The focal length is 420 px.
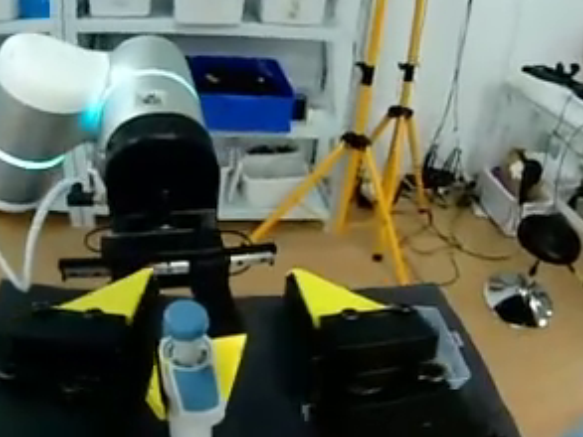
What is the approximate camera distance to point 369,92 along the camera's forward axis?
5.087 feet

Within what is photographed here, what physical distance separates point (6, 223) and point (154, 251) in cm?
191.1

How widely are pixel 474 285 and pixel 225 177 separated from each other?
4.137ft

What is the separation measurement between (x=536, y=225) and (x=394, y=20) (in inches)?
48.73

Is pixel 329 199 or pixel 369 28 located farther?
pixel 329 199

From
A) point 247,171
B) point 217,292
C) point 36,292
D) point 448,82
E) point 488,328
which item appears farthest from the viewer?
point 448,82

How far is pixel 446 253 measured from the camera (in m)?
2.023

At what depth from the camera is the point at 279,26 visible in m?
1.441

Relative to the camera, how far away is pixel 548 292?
1.778 m

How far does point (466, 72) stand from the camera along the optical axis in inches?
88.97

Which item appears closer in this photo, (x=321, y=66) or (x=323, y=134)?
(x=323, y=134)

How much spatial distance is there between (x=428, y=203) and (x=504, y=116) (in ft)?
2.558

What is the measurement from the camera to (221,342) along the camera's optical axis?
20.8cm

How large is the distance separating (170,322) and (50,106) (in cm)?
24.4

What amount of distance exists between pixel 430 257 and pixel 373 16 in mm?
1165

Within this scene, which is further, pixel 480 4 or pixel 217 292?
pixel 480 4

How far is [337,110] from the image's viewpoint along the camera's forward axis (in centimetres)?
194.2

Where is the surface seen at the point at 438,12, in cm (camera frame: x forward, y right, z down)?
(200.3, 84.8, -106.5)

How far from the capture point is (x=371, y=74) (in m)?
1.502

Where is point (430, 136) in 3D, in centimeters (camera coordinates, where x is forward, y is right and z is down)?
(244.3, 86.1, -46.6)

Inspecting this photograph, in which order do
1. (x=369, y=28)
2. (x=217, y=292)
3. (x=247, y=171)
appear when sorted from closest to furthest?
(x=217, y=292) < (x=369, y=28) < (x=247, y=171)

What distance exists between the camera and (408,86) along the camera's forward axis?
5.737ft

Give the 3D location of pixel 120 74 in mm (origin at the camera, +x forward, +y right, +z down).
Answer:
(342, -155, -128)
